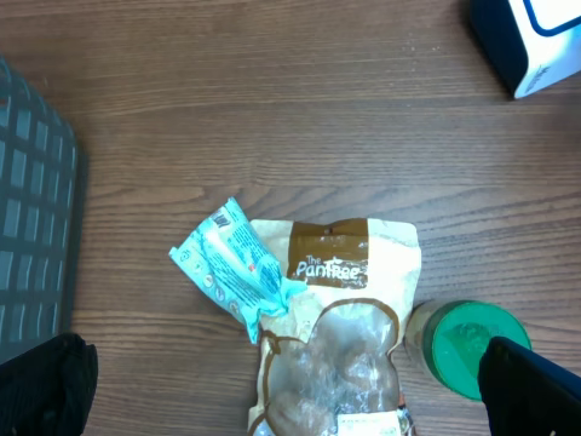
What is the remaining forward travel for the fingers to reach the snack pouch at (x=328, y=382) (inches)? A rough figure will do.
6 inches ahead.
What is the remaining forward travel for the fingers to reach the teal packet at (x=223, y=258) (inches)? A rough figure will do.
8 inches ahead.
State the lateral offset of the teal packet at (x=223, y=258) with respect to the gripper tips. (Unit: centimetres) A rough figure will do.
It comes to 5 centimetres left.
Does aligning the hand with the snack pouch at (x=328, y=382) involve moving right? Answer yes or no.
yes
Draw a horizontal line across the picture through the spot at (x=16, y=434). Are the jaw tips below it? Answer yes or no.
No.
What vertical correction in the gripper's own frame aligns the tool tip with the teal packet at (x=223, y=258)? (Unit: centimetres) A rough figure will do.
It's 11 centimetres down.
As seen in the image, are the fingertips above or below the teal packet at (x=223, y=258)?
The fingertips appear below the teal packet at (x=223, y=258) in the image.
